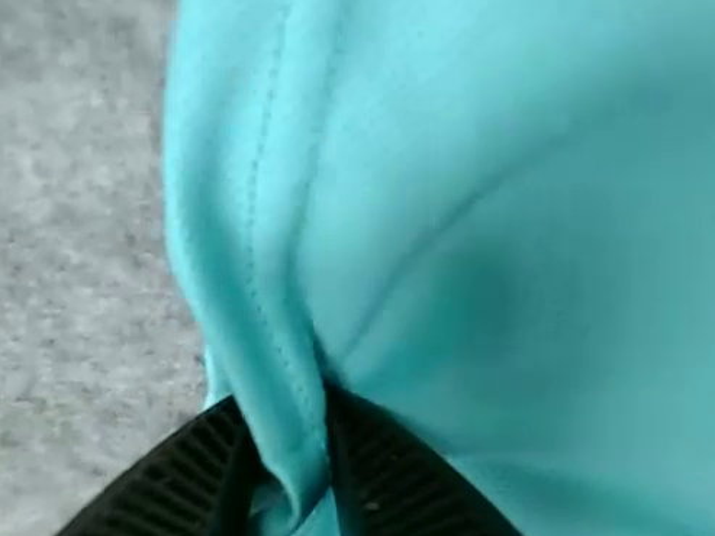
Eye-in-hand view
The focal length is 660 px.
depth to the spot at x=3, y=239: 10 cm
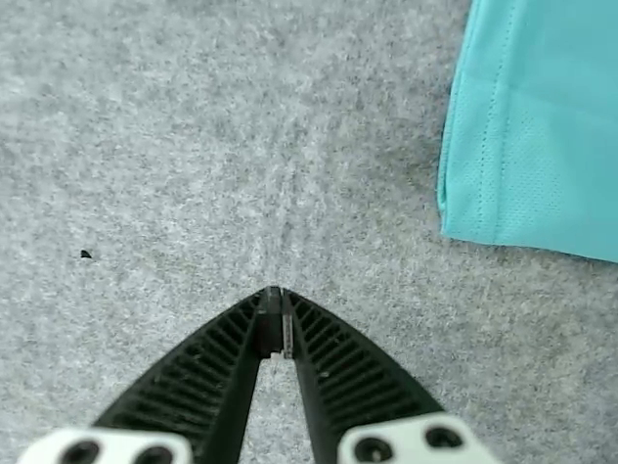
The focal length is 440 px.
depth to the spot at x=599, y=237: 17 cm
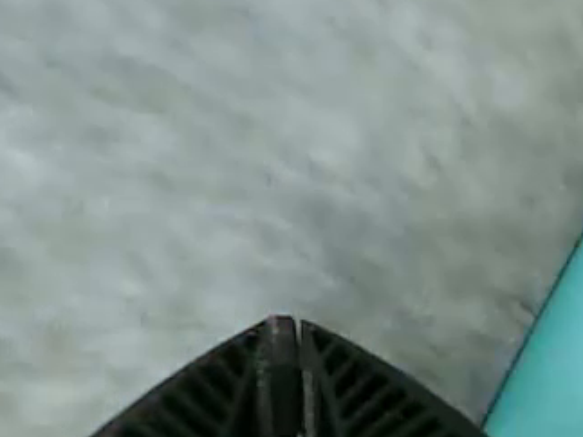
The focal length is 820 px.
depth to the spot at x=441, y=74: 13 cm
